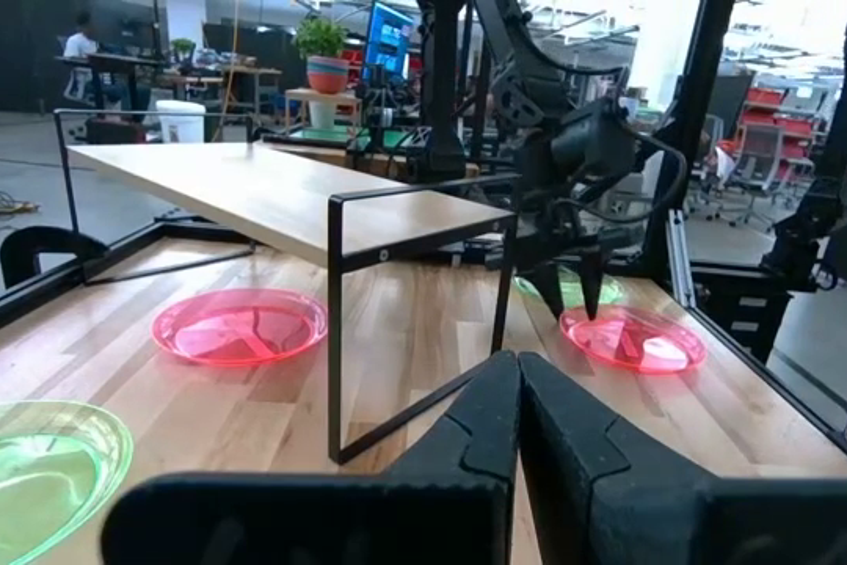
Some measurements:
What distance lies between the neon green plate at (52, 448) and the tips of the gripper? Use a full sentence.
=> The distance from the fingertips to the neon green plate at (52, 448) is 364 millimetres.
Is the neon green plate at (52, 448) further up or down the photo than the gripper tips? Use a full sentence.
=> The neon green plate at (52, 448) is further down in the photo.
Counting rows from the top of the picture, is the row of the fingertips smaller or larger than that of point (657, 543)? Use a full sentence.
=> The row number is smaller for the fingertips.
